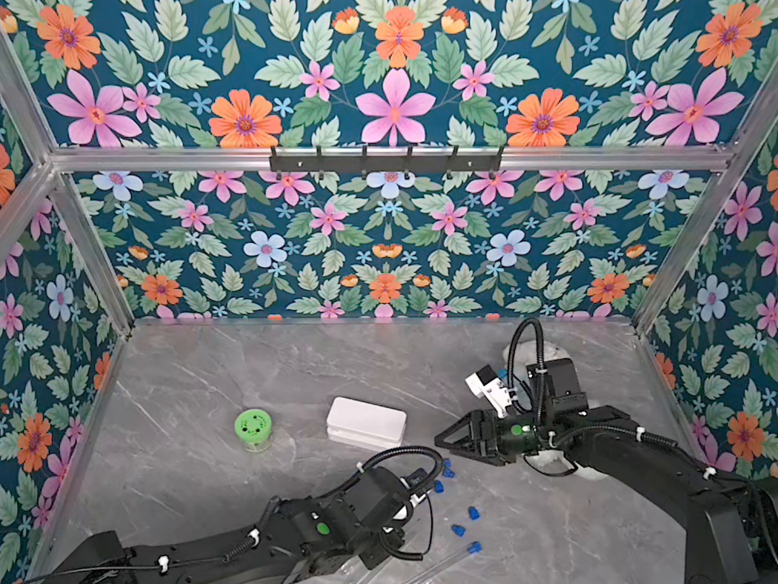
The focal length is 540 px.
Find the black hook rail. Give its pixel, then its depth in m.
(454, 160), 0.934 m
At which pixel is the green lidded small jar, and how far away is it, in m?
(253, 427), 0.993 m
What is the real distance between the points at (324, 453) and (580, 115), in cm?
73.3
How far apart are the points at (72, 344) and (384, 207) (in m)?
0.67
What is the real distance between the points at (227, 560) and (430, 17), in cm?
78.0
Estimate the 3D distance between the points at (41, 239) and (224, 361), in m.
0.40
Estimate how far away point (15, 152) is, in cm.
89.1
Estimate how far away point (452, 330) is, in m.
1.22
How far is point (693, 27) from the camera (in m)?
0.80
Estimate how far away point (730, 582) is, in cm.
46.0
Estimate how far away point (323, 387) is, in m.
1.12
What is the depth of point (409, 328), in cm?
122.4
